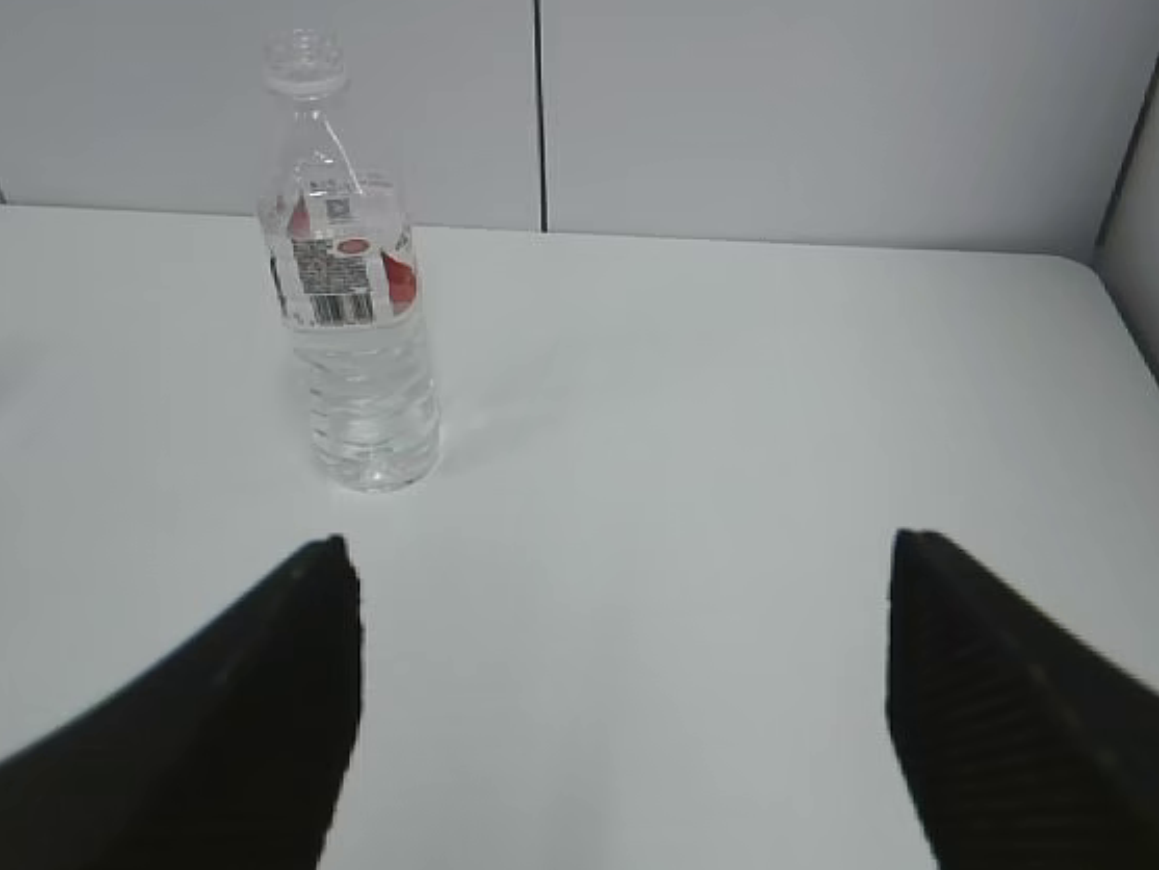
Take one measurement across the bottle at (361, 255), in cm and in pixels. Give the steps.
True span: about 6.1 cm
Edge pixels: (274, 275), (412, 244)
Span in the image = sqrt((412 - 274)^2 + (275 - 244)^2) = 141 px
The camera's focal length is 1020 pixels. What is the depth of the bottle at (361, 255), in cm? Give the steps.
Depth = focal length * true span / span in the image = 1020 * 6.1 / 141 = 44.1 cm
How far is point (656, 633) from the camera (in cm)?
45.2
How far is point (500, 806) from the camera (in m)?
0.385
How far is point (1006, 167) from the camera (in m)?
0.693
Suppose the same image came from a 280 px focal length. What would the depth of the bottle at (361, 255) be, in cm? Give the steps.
Depth = focal length * true span / span in the image = 280 * 6.1 / 141 = 12.1 cm
